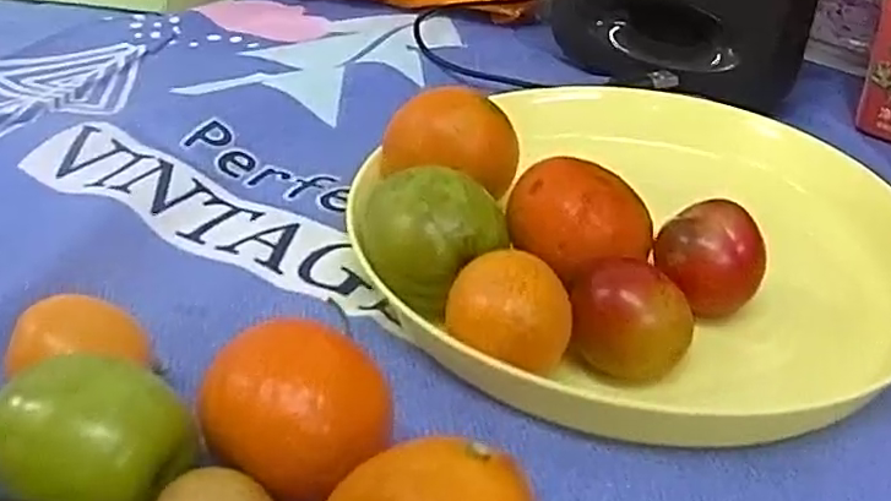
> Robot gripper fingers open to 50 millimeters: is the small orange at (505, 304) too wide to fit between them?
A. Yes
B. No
B. No
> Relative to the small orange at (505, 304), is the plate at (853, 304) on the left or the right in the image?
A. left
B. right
B. right
